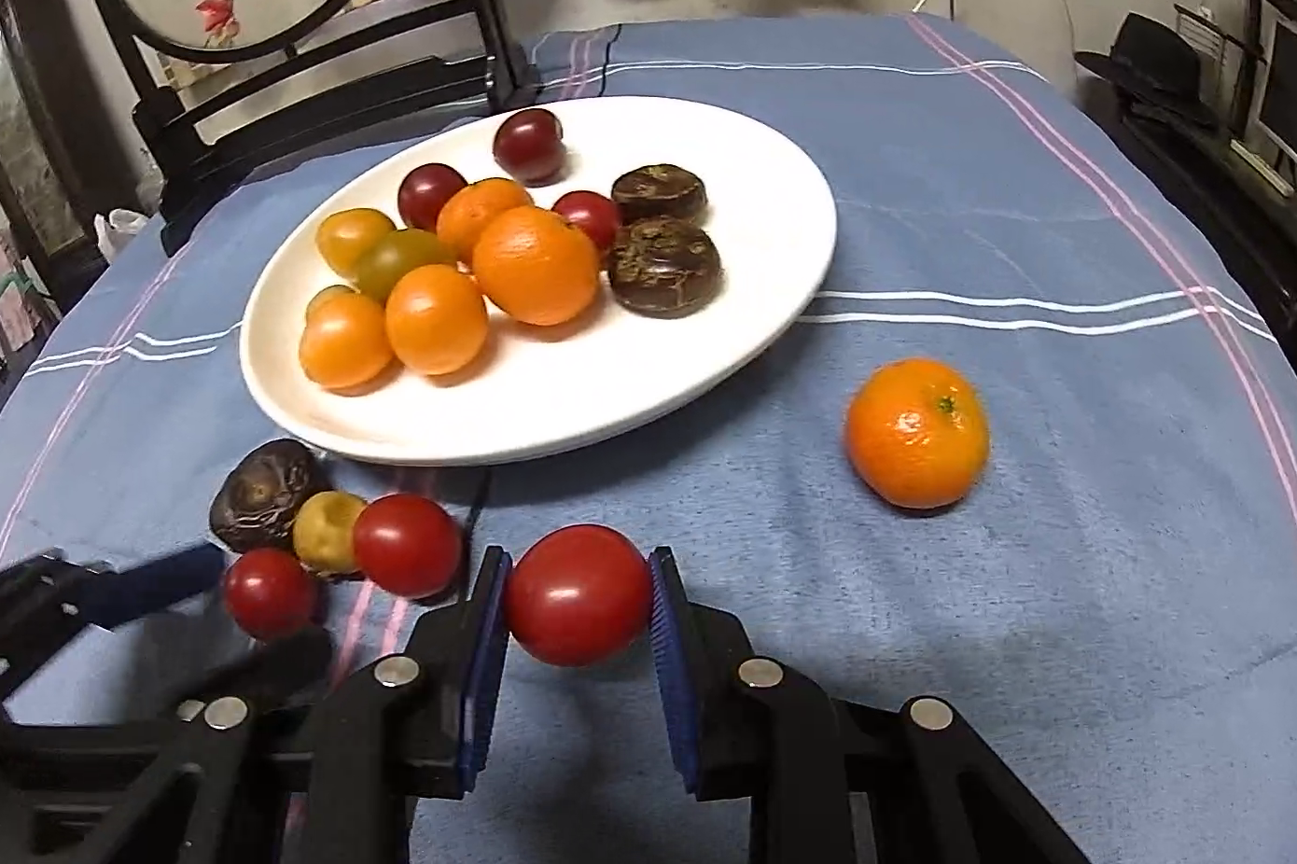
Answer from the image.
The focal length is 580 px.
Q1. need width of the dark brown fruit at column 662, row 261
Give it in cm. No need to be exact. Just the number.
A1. 4

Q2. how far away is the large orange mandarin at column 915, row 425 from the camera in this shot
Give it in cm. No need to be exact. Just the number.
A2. 13

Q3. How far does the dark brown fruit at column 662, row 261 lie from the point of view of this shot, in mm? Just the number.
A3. 196

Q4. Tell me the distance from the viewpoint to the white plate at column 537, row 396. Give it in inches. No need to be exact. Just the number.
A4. 8

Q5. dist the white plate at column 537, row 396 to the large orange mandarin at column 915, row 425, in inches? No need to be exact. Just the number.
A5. 5

